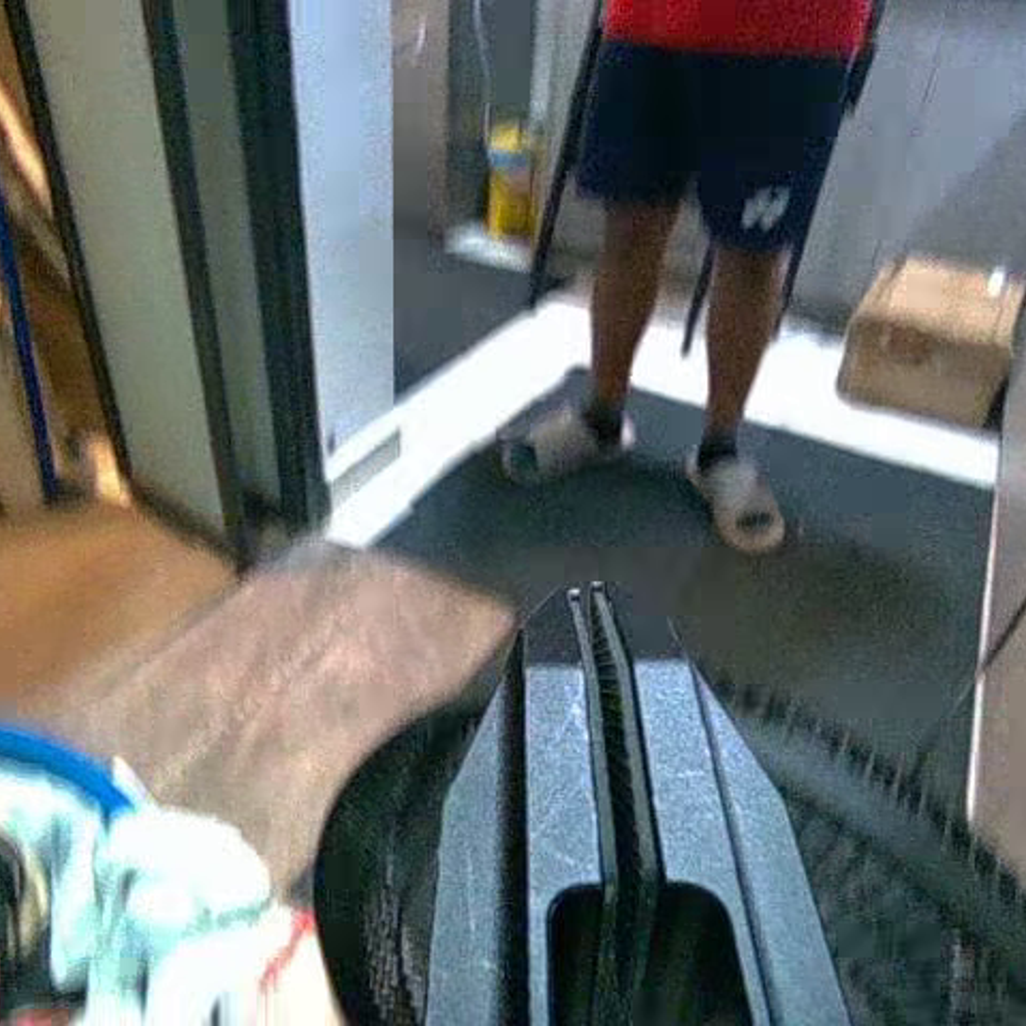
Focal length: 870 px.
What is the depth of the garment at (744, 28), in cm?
104.0
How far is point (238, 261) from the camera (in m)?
1.027
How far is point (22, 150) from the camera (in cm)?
115.8
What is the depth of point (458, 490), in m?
1.350
